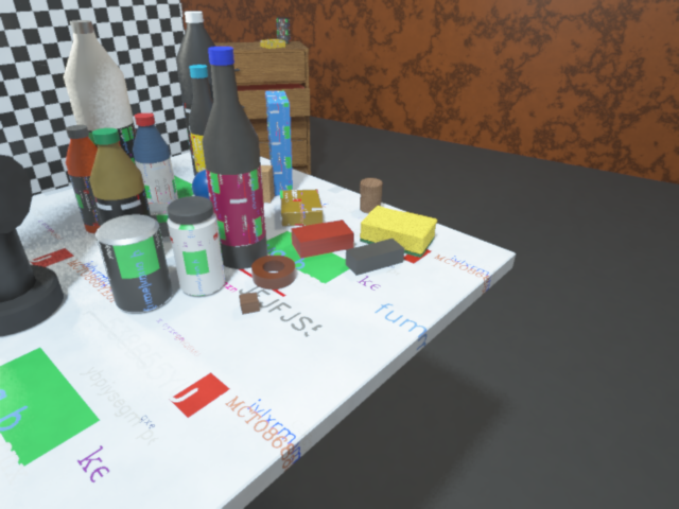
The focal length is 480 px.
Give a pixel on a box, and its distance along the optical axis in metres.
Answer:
[279,140], 0.882 metres

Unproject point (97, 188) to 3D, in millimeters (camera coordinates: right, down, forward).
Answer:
(-318, -87, 628)

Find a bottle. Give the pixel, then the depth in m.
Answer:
[233,169], 0.634 m

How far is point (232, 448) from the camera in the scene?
1.490 feet

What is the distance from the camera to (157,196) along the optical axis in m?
0.818

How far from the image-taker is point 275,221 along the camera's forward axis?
849 millimetres

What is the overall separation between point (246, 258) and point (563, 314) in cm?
147.3

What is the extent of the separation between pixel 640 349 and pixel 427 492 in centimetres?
96.2

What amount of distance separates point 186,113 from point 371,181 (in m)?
0.396

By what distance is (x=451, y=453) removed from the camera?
1278 millimetres

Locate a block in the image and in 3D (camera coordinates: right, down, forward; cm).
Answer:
(248, 302), at (-11.7, 6.2, 61.8)

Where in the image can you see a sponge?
[399,229]

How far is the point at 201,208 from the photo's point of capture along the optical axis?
60.4 centimetres

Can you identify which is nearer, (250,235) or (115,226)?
(115,226)

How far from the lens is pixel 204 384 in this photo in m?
0.522

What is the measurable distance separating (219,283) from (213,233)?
3.02 inches

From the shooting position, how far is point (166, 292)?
63.4cm

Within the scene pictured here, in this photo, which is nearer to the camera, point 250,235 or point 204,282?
point 204,282

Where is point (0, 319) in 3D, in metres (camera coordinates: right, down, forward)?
(-0.402, 0.077, 0.568)

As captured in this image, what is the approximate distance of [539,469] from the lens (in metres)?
1.241

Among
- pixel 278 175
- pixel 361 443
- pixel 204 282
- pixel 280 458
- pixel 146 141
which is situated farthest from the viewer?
pixel 361 443
